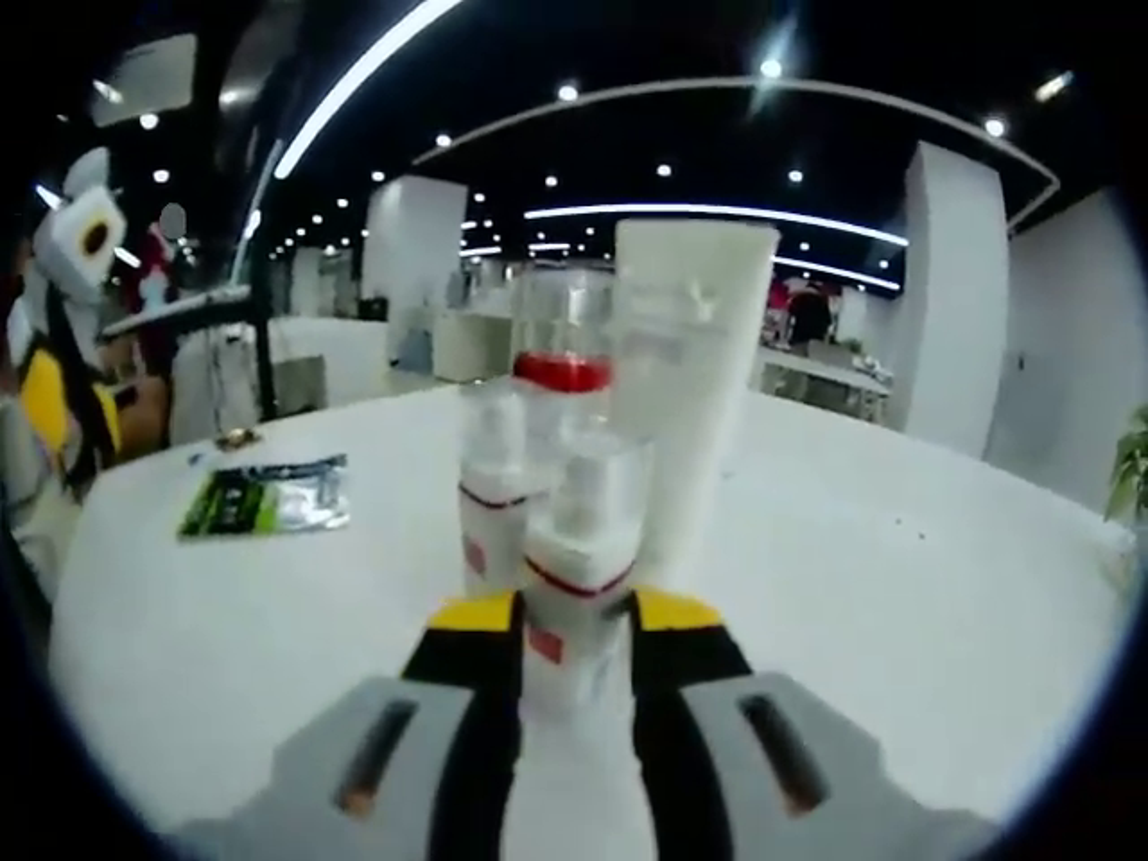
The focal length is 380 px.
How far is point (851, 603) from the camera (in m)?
0.177
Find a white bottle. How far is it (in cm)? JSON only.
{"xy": [495, 485], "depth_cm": 12.2}
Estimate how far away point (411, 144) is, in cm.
289.0
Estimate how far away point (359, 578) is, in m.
0.179
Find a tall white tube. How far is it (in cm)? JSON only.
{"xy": [678, 390], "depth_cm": 12.0}
